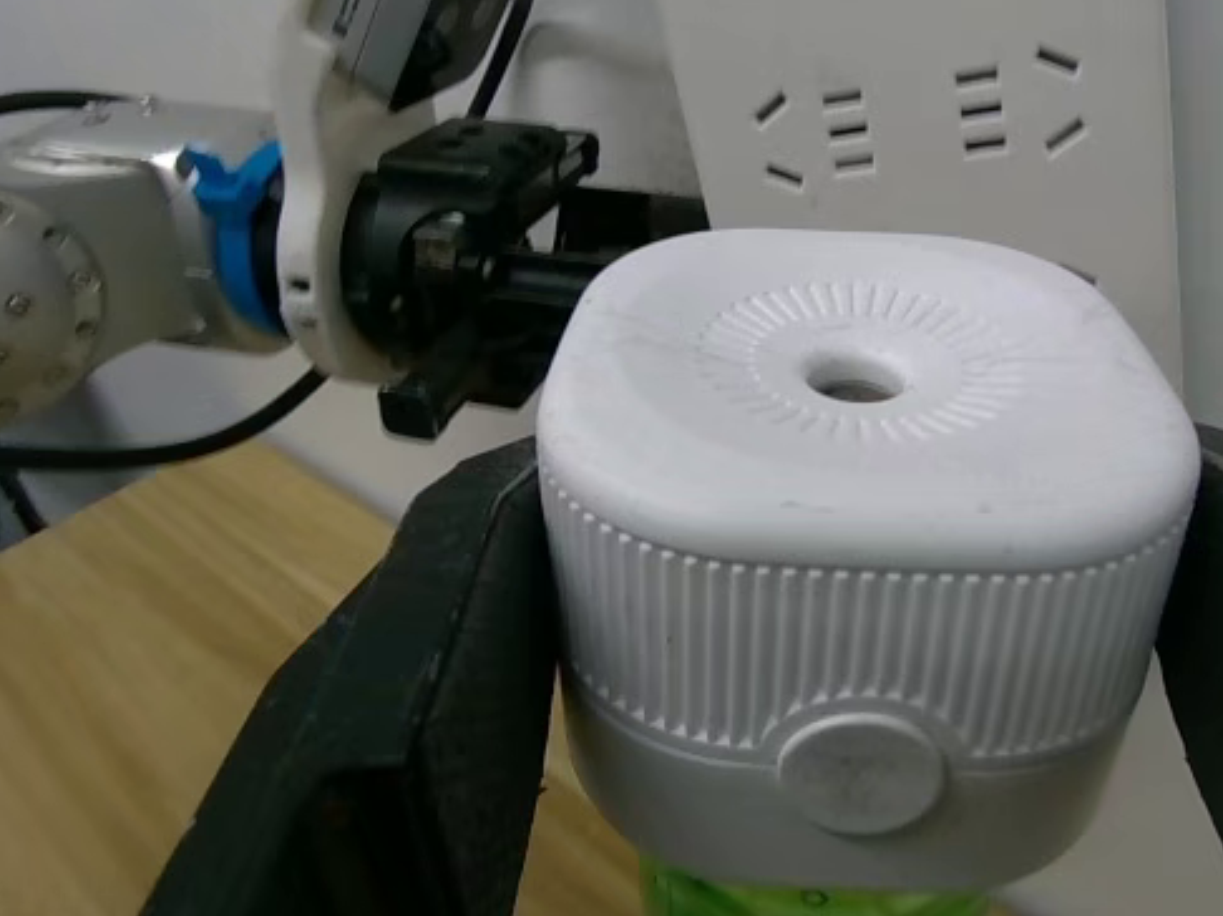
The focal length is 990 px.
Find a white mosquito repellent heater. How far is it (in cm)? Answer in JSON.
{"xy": [869, 479], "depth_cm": 7.2}
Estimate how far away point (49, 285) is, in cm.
21.1
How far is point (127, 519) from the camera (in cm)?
54.1
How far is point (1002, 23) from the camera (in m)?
0.173
